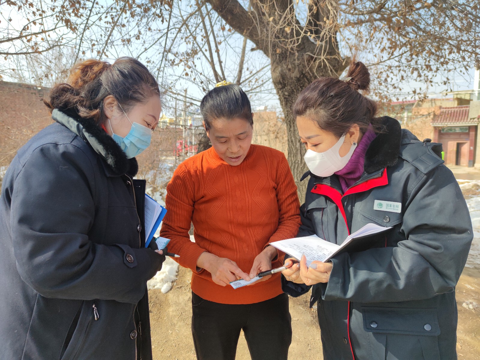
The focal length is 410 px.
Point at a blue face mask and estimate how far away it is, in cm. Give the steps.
Location: (133, 139)
Edge pixels: (112, 133), (150, 143)
Size in the image = sqrt((150 - 112)^2 + (143 - 133)^2) = 39 px
True size: about 9.3 cm
Distance = focal length * true size / size in the image = 410 * 9.3 / 39 = 97.8 cm
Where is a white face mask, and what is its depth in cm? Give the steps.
Location: (328, 160)
Edge pixels: (308, 167), (356, 147)
Size in the image = sqrt((356 - 308)^2 + (167 - 147)^2) = 52 px
True size: about 13.4 cm
Distance = focal length * true size / size in the image = 410 * 13.4 / 52 = 105.7 cm
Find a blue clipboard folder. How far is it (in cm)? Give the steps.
Location: (152, 218)
Edge pixels: (148, 246), (154, 200)
Size in the image = sqrt((154 - 148)^2 + (246 - 200)^2) = 46 px
True size: about 11.3 cm
Distance = focal length * true size / size in the image = 410 * 11.3 / 46 = 100.7 cm
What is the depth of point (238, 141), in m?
1.14
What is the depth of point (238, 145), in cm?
114.2
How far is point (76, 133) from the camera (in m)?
0.86
